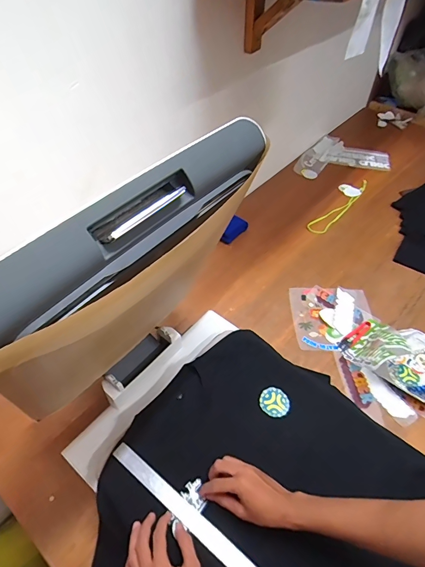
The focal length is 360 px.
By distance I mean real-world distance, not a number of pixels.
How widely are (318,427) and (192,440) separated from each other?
0.23 meters

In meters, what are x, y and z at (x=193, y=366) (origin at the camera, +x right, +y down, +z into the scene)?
(-0.038, 0.165, 0.719)

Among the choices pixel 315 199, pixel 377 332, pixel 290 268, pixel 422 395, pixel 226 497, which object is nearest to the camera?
pixel 226 497

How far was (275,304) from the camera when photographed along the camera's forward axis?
996mm

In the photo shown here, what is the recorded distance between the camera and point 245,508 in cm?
53.8

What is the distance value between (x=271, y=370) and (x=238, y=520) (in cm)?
26.5

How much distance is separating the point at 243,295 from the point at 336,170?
67.6 cm

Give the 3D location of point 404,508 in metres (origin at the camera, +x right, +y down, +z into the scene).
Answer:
(0.234, 0.274, 0.440)

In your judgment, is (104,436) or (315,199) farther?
(315,199)

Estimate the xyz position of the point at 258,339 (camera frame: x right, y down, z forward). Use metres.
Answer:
(0.100, 0.122, 0.792)

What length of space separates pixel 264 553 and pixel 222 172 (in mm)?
549

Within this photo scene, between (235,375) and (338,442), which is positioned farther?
(235,375)

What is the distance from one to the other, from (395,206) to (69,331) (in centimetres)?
124.1

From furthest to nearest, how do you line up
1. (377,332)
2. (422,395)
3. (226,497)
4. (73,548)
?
(377,332), (422,395), (73,548), (226,497)

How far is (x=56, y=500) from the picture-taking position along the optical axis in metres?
0.67

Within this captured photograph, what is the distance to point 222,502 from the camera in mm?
563

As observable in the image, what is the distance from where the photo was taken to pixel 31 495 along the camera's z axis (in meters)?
0.67

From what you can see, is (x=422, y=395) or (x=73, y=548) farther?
(x=422, y=395)

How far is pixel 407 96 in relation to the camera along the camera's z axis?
1.57 m

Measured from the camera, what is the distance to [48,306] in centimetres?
31.2

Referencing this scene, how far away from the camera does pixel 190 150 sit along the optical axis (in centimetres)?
39.6

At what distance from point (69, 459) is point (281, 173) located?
1.19 m

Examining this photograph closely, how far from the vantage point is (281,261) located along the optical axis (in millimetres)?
1083
